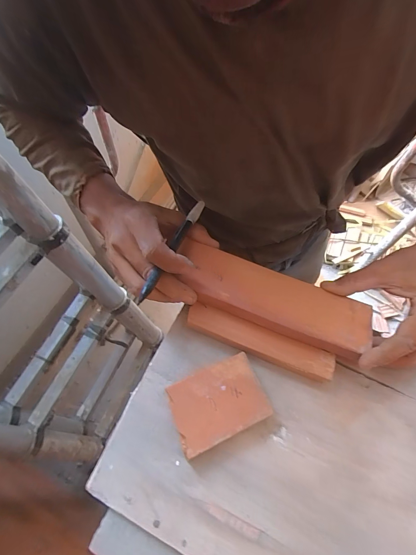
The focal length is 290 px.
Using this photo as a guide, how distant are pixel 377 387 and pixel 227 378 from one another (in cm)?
16.1

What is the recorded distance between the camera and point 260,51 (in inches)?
7.41

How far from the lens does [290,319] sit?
0.290m

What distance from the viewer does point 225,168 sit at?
0.958ft

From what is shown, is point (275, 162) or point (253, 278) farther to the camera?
point (253, 278)

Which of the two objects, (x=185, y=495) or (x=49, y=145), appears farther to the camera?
(x=49, y=145)

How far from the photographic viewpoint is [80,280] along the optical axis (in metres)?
0.726

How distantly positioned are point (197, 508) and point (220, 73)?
1.102ft

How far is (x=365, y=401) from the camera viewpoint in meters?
0.292

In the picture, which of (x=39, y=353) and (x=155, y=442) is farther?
(x=39, y=353)

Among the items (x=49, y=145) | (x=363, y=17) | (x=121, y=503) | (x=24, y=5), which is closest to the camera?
(x=363, y=17)

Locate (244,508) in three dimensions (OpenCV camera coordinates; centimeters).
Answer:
(3.0, 19.4, 24.6)

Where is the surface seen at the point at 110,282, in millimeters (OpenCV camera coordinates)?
(-254, 12, 762)

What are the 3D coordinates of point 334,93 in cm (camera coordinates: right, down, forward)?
(9.2, -13.3, 21.2)

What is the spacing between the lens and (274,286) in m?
0.309

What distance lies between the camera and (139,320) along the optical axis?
36.58 inches

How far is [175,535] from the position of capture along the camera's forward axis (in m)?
0.235

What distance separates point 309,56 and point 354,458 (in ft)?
1.058

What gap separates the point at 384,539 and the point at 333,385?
12.2 cm

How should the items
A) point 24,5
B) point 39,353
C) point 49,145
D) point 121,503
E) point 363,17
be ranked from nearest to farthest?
point 363,17
point 24,5
point 121,503
point 49,145
point 39,353

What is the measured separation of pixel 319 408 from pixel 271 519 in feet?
0.332

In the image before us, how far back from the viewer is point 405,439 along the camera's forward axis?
0.278 meters

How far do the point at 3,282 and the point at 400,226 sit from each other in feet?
4.169
